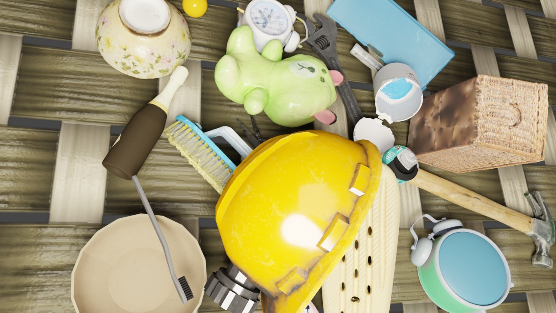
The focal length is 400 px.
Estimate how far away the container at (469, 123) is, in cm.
63.5
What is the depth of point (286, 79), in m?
0.56
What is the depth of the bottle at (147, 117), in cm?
56.1
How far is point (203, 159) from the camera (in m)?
0.54
